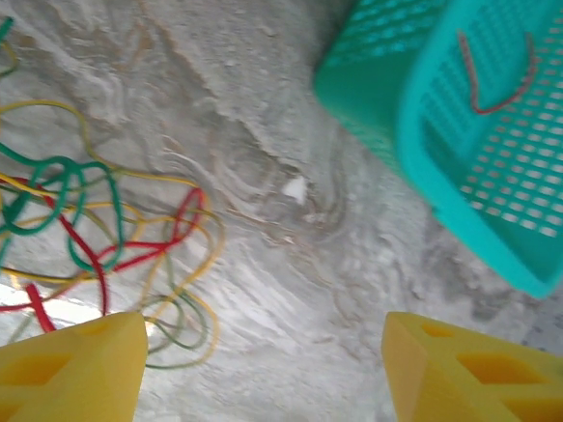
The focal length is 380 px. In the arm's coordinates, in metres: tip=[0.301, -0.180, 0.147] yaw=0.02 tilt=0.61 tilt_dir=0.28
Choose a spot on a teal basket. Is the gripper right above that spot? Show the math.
Teal basket: pixel (503, 200)
Where the gripper would land: (122, 196)
Offset right in the picture: about 0.300 m
Offset up in the picture: about -0.044 m
Picture right, in the arm's axes = (cos(yaw), sin(yaw)) = (cos(0.02), sin(0.02)) = (1.000, 0.020)
Picture up, in the arm's axes = (-sin(yaw), cos(yaw)) = (-0.020, 1.000)
Move = offset right * picture right + offset up * picture up = 0.300 * (1.000, 0.020) + (-0.044) * (-0.020, 1.000) = (0.301, -0.038) m
New position = tip + move = (0.301, -0.180) + (0.301, -0.038) = (0.602, -0.218) m
Length of the move = sqrt(0.301^2 + (-0.038)^2) = 0.303 m
Lined up (within 0.02 m)? 0.303 >= 0.02, so no
